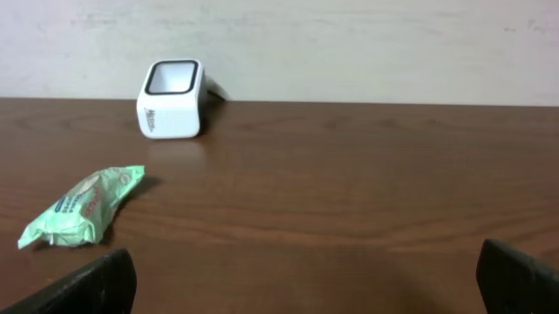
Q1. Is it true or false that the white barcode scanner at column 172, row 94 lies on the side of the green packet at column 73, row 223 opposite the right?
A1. false

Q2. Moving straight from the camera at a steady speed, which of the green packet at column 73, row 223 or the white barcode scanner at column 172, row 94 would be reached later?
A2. the white barcode scanner

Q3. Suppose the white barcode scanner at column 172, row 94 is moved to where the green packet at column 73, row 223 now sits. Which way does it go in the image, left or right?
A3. left

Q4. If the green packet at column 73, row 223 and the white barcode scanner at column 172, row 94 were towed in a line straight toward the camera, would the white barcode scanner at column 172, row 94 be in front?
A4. no

